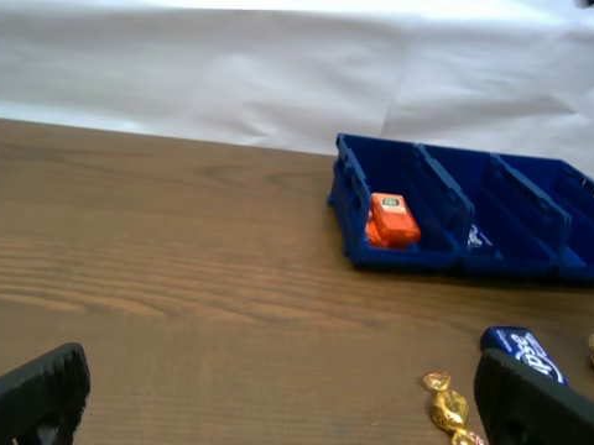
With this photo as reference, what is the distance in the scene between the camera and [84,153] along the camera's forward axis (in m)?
0.507

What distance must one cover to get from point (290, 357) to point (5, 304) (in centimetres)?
22.2

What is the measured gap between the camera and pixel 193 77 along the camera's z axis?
0.566m

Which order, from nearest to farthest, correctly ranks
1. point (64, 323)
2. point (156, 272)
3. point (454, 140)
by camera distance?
point (64, 323), point (156, 272), point (454, 140)

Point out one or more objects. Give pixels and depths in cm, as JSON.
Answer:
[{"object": "tray", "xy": [530, 257], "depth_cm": 42.9}, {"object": "orange candy", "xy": [392, 220], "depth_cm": 42.1}]

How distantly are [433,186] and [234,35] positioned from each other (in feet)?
1.097

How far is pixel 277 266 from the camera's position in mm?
391

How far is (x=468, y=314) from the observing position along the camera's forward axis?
0.385 metres

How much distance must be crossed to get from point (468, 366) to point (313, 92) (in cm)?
41.9

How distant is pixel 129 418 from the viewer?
24.2 centimetres

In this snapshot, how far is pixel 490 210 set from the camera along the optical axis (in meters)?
0.496

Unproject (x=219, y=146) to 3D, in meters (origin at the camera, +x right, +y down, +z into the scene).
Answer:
(-0.117, -0.115, 0.599)

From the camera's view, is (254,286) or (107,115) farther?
(107,115)

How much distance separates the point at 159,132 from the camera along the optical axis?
60.1 centimetres

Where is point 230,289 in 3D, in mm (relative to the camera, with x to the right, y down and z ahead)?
(-59, 60, 353)

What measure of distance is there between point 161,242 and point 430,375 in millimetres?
266

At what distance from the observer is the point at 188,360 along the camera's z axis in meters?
0.285

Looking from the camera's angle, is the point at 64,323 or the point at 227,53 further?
the point at 227,53
